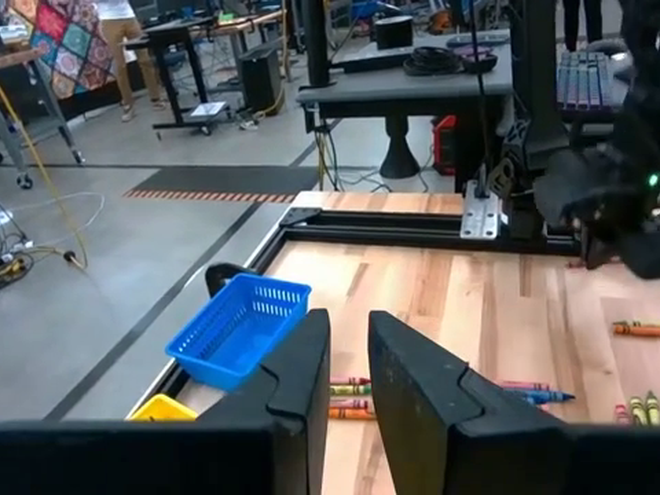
1. Compute the depth of pixel (96, 263) in camera coordinates. Answer in a sentence.
The depth is 2.45 m.
2. Who's closer to the camera, pixel (85, 238) or pixel (349, 341)? Answer in a sentence.
Pixel (349, 341) is nearer.
3. Could you figure out which of pixel (246, 402) and pixel (213, 146) is farther away? Answer in a sentence.
I'd go with pixel (213, 146).
4. So how far is pixel (85, 340) from pixel (85, 238)? Tell me briefly.
About 1.07 m, straight-line.
5. I want to know how far pixel (85, 340) is from the camera. Answer in a sentence.
It's about 1.90 m away.
6. distance from camera to pixel (25, 249)? Tell me briefly.
Roughly 2.66 m.
7. distance from pixel (349, 341) to pixel (246, 402)? Tell me briefly.
Around 0.48 m, point to point.
